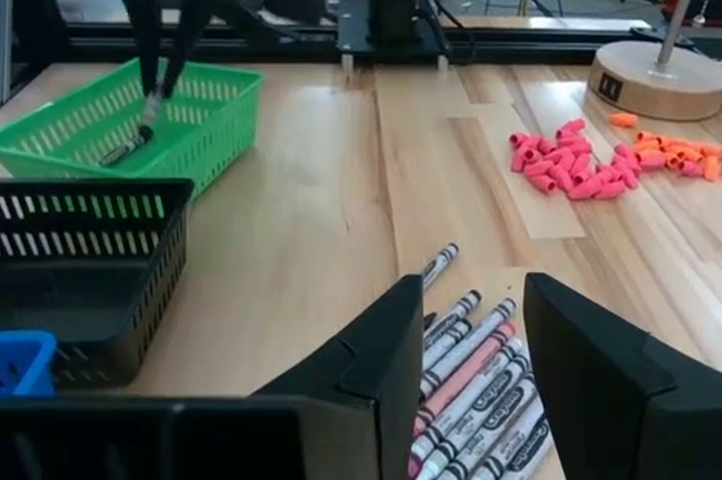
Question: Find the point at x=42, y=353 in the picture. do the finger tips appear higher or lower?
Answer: higher

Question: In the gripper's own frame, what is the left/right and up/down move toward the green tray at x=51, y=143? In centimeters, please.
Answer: 26.8 centimeters left, 2.3 centimeters down

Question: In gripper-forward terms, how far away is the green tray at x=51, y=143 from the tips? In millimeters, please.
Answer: 231 millimeters

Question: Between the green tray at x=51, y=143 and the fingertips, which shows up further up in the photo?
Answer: the green tray at x=51, y=143

